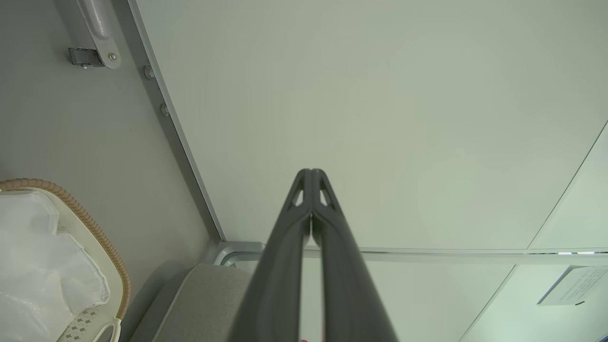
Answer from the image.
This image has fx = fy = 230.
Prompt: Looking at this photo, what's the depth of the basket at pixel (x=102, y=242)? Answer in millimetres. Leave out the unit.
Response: 349

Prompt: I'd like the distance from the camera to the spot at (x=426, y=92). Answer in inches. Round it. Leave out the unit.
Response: 21

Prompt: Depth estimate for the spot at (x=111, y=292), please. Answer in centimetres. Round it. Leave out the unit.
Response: 39

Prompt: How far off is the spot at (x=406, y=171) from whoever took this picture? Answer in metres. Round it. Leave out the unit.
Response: 0.65

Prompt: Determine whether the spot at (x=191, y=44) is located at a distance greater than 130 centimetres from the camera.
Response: no

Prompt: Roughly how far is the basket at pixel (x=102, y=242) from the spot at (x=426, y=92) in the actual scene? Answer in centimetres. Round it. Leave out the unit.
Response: 69

